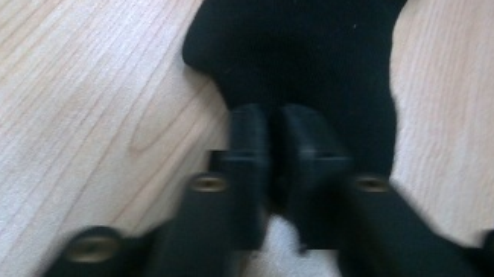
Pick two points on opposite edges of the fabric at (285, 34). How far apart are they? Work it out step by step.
Actual size ~ 7.6 cm
Edges: (196, 15), (388, 56)
Apparent size = sqrt((388 - 196)**2 + (56 - 15)**2) = 196 px
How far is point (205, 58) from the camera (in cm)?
10.6
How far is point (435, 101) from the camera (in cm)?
13.7
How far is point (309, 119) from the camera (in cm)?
9.3
